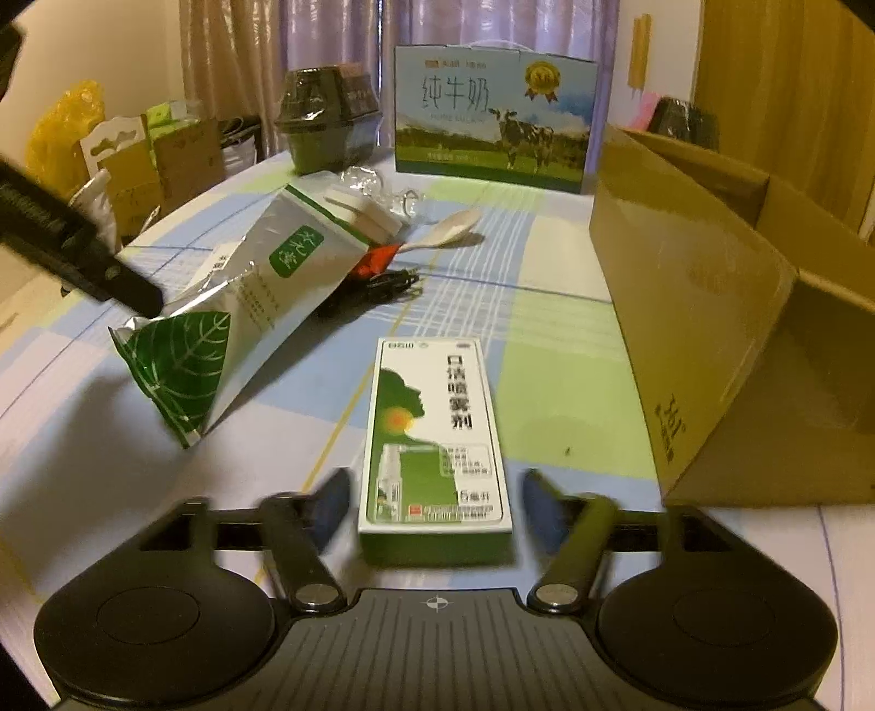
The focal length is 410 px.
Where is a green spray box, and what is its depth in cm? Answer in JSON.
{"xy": [434, 437], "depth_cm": 16.4}
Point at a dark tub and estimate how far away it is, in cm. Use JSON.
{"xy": [323, 120], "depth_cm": 46.5}
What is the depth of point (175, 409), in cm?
18.2
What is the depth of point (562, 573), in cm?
6.3
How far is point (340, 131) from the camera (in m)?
0.492
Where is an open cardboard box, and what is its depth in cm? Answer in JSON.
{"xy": [711, 327], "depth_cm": 14.3}
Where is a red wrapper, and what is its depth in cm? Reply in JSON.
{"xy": [378, 260], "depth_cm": 30.3}
